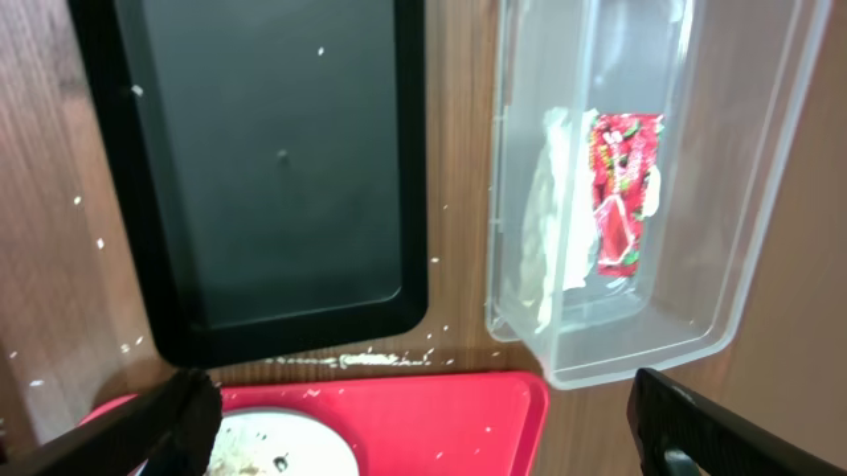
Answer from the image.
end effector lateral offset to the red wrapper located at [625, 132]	Right by 15.7 cm.
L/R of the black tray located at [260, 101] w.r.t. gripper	Left.
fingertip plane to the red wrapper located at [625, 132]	26.6 cm.
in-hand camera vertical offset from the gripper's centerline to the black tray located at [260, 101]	Up by 3.0 cm.
